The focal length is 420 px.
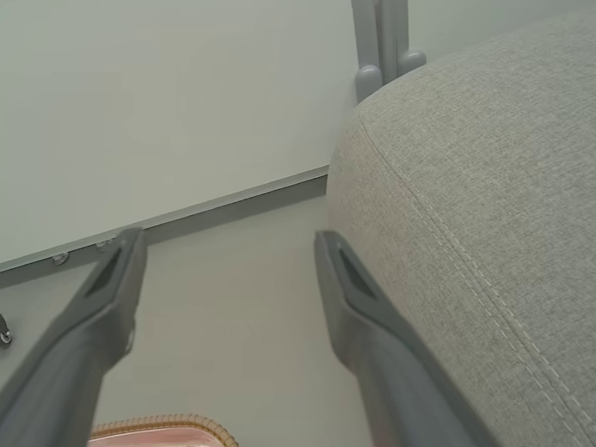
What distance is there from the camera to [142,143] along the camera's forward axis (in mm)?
685

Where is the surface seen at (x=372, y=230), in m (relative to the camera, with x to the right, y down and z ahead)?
(0.057, 0.005, 0.345)

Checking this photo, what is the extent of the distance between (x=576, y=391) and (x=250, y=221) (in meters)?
0.697

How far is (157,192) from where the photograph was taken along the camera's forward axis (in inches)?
29.55

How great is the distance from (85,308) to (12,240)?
84.6 cm

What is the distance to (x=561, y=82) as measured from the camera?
12.58 inches

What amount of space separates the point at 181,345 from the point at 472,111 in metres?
0.532

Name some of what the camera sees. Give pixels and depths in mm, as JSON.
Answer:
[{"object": "basket", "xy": [172, 420], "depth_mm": 407}, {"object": "seat", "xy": [568, 199], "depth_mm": 250}]

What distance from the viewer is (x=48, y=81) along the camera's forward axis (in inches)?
23.10

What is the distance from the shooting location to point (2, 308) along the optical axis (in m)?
0.796

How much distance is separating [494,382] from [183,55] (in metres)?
0.576

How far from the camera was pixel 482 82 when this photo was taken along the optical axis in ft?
1.156

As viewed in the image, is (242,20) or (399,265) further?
(242,20)

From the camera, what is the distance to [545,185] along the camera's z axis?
26.2cm

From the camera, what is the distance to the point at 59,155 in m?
0.663

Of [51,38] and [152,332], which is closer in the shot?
[51,38]

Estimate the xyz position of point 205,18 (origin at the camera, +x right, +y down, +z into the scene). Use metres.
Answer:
(-0.130, -0.292, 0.591)

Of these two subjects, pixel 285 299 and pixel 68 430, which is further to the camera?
pixel 285 299
